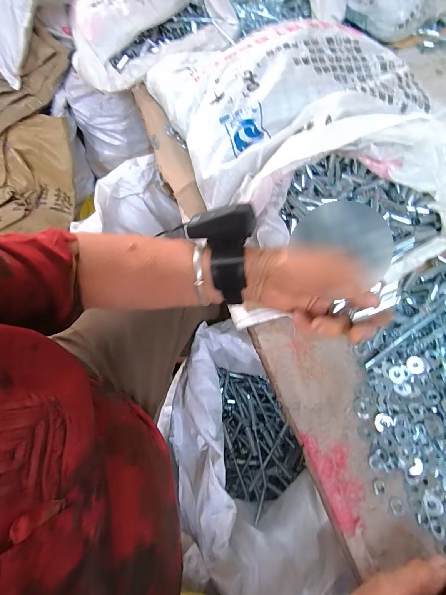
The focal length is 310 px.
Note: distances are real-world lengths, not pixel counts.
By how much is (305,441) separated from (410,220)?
0.339 metres

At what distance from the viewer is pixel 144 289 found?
30.8 centimetres

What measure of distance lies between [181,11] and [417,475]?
940 mm

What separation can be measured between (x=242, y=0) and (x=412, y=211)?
92.4 cm

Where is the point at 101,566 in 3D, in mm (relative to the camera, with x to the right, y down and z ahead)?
(-84, 184, 226)

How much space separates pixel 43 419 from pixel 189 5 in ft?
2.896

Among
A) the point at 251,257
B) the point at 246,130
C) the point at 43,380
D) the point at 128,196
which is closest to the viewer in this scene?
the point at 43,380

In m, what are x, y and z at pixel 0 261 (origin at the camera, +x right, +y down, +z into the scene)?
(-0.176, -0.029, 0.237)

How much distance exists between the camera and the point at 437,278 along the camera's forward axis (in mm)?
437

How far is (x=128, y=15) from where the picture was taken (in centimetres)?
57.8

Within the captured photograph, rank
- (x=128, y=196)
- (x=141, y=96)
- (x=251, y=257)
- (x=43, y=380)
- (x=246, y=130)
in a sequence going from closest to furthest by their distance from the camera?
(x=43, y=380) < (x=251, y=257) < (x=246, y=130) < (x=141, y=96) < (x=128, y=196)

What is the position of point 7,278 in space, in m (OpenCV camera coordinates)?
(-0.173, -0.016, 0.242)

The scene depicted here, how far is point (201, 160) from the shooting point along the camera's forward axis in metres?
0.444

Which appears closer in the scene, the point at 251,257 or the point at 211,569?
the point at 251,257

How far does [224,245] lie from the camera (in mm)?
307

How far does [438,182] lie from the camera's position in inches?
16.79

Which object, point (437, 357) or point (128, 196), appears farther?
point (128, 196)

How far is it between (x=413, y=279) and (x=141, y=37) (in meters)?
0.750

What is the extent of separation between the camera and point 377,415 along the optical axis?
364 millimetres

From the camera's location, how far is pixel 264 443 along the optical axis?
58.0 cm

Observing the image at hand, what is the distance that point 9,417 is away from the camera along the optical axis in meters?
0.196

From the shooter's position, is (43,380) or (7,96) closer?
(43,380)

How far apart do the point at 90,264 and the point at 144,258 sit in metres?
0.056
